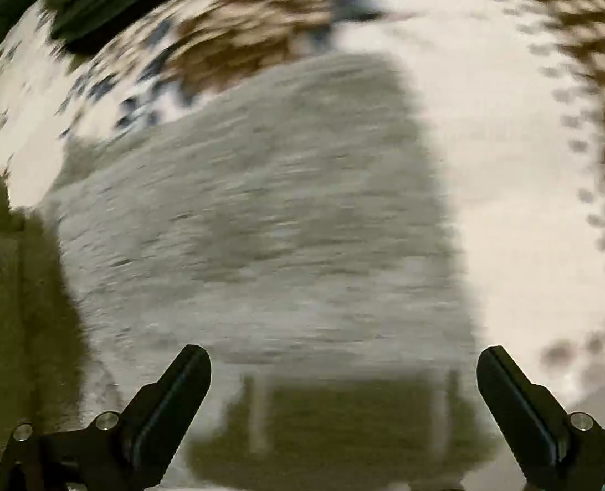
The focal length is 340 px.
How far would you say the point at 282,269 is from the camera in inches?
8.27

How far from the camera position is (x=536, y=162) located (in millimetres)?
177

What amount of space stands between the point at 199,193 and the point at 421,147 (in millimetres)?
154

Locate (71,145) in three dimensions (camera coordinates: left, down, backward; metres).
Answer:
(0.248, -0.105, -0.290)

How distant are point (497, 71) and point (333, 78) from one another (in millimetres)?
114

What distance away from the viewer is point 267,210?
21.7cm

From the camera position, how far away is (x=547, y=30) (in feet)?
0.564

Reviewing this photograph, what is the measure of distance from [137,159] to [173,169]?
45 millimetres

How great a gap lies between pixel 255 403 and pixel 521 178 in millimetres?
222

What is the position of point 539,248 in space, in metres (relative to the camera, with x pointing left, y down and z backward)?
(-0.146, 0.001, -0.173)

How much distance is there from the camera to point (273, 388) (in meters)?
0.198

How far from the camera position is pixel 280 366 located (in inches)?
7.84

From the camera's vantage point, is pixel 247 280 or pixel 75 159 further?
pixel 75 159

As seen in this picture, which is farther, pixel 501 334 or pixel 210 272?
pixel 210 272

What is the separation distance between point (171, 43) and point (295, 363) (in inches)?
11.85

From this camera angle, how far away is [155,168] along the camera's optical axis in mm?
247

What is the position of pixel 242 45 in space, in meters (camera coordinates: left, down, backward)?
(0.053, -0.162, -0.240)

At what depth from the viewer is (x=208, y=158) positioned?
0.233 meters

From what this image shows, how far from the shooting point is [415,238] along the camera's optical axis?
0.191 m

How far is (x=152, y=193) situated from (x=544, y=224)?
0.280 metres

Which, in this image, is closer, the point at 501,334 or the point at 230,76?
the point at 501,334
